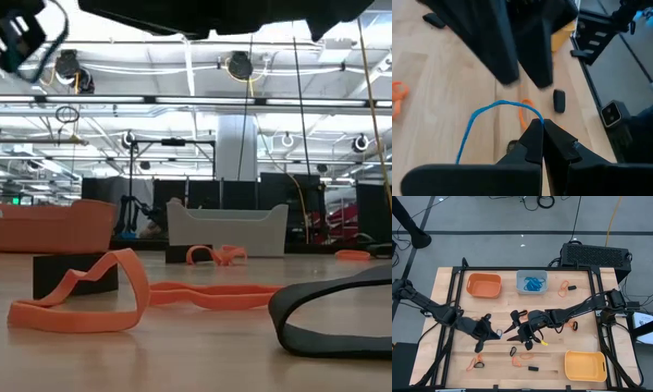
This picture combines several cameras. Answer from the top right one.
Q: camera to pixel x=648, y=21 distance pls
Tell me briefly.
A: 123.8 in, roughly.
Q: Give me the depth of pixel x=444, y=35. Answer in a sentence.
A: Pixel x=444, y=35 sits about 16.4 in away.
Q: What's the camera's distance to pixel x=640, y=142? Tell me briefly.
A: Close to 13.6 in.
